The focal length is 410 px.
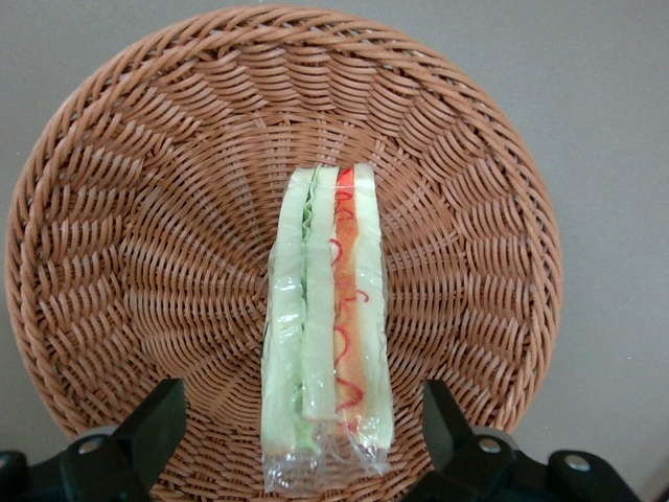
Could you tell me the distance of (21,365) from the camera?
289 mm

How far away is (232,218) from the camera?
250mm

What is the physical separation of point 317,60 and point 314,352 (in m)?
0.140

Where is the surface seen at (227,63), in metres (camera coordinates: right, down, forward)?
(-0.055, -0.096, 0.201)

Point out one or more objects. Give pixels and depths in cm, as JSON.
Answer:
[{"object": "sandwich", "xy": [329, 314], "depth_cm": 16.9}, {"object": "basket", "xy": [136, 209], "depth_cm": 25.1}]

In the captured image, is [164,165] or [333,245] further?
[164,165]

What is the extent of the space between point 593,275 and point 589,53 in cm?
13.6

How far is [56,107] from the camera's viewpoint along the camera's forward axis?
9.80 inches

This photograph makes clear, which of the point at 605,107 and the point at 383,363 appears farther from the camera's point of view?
the point at 605,107

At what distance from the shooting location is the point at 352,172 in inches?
8.82

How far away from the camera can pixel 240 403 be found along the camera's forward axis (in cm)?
27.1

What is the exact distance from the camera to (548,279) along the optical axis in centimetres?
21.0

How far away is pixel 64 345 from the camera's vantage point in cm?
23.3

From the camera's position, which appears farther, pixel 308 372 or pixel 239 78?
pixel 239 78

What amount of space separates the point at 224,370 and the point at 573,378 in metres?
0.239

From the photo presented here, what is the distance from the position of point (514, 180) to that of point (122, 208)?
0.731 feet

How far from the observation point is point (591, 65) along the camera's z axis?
0.776 ft

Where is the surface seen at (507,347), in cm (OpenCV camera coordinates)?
(9.6, 5.2, 22.9)
